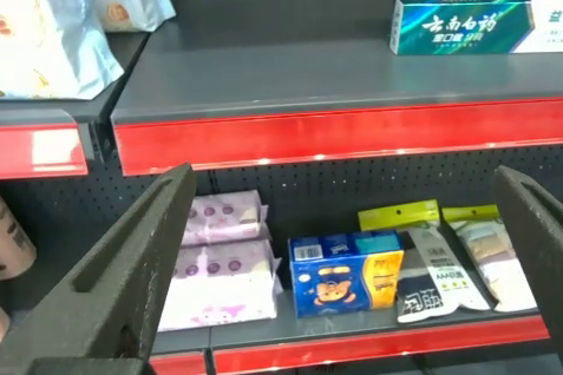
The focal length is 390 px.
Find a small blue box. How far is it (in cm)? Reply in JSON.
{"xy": [345, 275], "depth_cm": 56.5}
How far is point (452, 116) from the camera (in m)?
0.323
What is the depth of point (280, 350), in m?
0.615
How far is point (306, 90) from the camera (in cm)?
33.0
